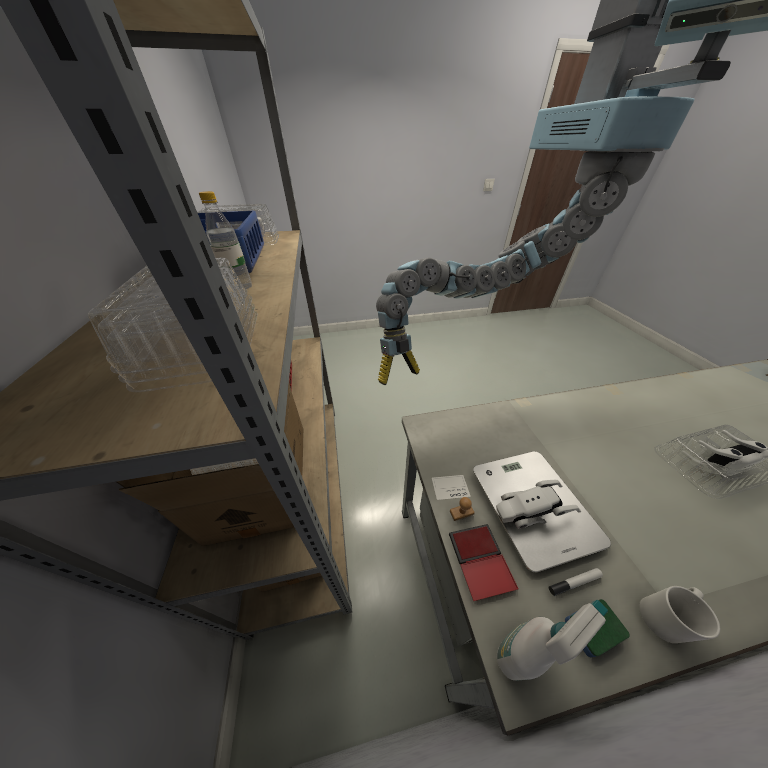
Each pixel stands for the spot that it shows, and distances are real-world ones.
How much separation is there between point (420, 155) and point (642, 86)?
1.888 meters

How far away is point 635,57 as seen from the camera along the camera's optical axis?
2.088ft

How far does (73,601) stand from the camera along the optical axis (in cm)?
51.1

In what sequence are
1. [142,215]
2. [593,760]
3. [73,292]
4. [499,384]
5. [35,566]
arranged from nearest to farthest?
[142,215] < [593,760] < [35,566] < [73,292] < [499,384]

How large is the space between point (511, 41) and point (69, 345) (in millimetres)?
2948

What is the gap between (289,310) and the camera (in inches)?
25.68

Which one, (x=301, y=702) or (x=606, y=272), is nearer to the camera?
(x=301, y=702)

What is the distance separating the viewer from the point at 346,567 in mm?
1224

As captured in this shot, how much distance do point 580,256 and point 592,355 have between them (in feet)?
3.882

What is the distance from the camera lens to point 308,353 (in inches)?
58.74

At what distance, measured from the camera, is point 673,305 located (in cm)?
254.4

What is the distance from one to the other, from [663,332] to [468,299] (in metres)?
1.874

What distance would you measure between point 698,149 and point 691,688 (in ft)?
12.003

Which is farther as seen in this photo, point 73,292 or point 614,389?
point 614,389

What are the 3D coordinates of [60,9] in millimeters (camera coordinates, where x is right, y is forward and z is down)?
(-160, 135, -186)

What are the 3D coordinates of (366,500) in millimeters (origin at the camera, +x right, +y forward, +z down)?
(-100, 1552, 665)

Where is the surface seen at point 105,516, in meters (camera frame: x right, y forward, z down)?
(-0.612, 0.598, 0.291)

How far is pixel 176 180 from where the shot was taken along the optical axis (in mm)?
199

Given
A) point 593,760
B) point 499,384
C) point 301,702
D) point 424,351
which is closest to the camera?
point 593,760

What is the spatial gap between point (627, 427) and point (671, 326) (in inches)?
100.09

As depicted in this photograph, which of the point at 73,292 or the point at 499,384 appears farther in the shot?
the point at 499,384

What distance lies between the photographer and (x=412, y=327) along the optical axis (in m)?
3.003

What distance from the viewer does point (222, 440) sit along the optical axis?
36.3cm
